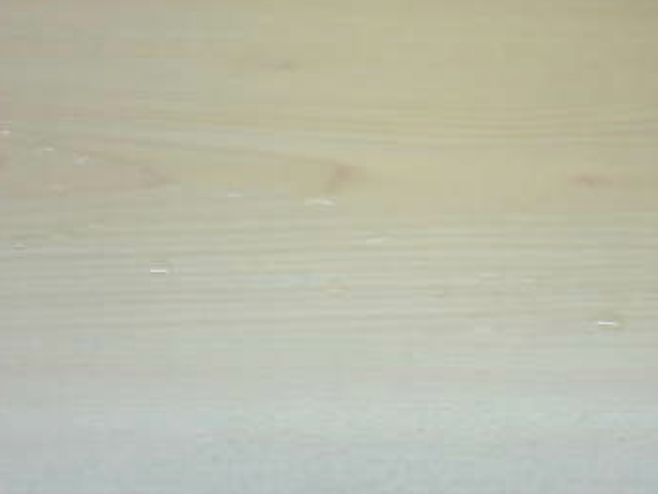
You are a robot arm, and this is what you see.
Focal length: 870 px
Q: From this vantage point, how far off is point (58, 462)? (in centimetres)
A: 24.9 centimetres
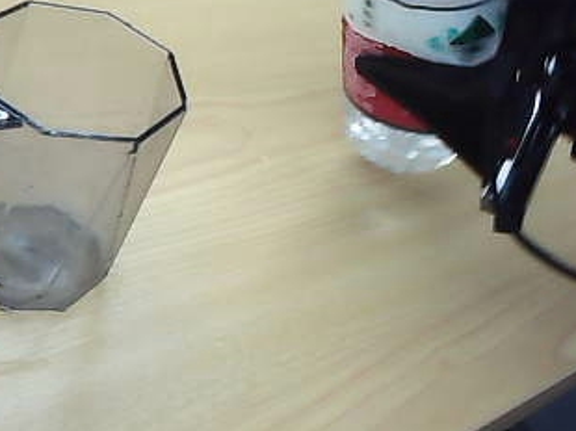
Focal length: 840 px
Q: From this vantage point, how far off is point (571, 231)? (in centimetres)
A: 52.1 centimetres
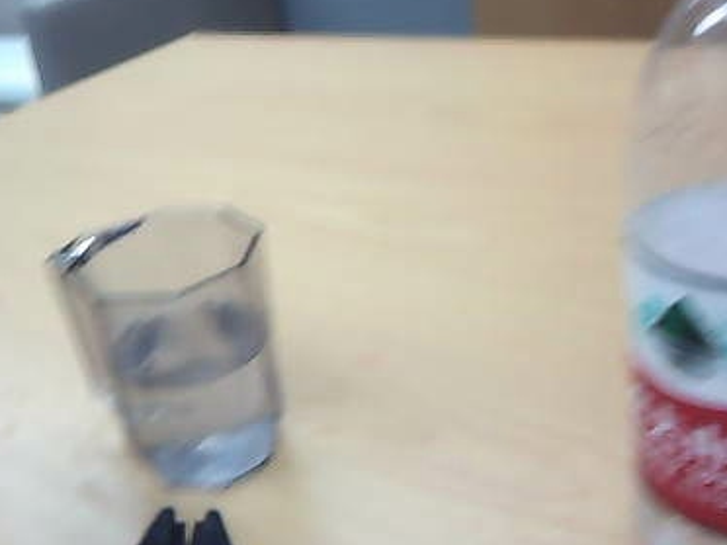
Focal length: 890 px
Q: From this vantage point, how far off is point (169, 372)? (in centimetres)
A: 35.0 centimetres
